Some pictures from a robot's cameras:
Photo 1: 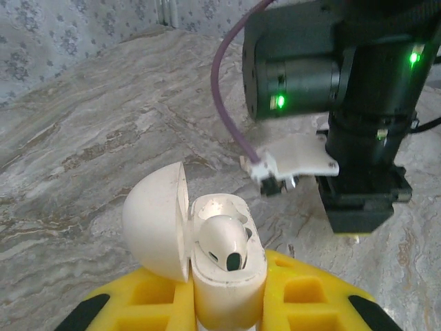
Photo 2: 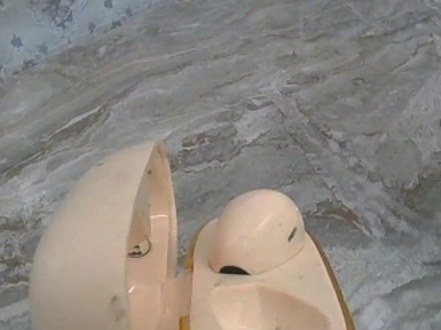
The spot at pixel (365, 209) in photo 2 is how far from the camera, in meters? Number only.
0.381
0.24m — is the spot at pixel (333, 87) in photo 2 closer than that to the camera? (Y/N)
N
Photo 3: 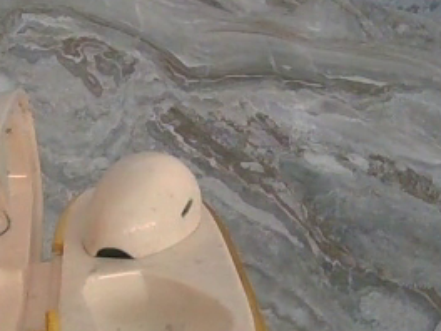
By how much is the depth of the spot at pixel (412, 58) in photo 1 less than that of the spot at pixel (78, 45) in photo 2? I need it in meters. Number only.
0.412
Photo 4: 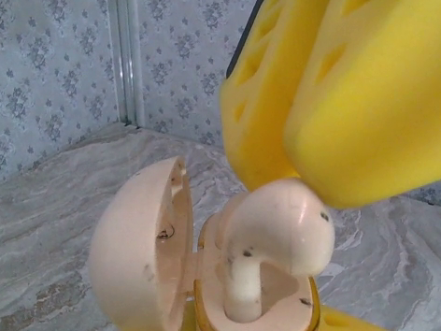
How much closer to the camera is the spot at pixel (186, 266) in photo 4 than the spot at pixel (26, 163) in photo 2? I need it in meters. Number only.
0.354
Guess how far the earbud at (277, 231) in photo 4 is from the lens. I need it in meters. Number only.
0.055
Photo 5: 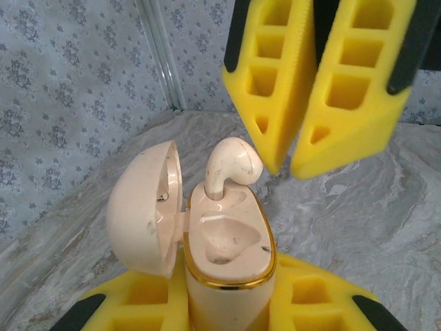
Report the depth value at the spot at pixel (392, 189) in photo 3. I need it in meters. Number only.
0.468
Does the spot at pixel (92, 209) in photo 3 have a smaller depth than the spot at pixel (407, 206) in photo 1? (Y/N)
Y
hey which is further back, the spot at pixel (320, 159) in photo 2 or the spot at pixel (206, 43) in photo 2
spot at pixel (206, 43) in photo 2
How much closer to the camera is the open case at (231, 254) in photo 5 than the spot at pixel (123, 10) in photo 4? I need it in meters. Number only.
0.669
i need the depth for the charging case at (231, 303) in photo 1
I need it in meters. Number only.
0.065
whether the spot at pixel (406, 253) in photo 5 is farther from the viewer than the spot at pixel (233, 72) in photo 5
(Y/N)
Y
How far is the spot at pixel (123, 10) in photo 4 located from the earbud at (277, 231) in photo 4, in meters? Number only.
0.771
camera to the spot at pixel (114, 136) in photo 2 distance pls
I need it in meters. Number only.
0.450
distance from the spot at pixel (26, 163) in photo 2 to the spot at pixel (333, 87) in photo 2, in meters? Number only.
0.281
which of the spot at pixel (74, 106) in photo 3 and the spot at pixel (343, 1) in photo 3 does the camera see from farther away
spot at pixel (343, 1) in photo 3
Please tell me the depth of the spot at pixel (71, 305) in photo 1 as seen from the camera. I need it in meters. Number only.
0.246
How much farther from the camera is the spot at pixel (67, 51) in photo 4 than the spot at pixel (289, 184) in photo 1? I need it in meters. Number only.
0.439
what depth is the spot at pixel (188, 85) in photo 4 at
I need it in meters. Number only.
0.769
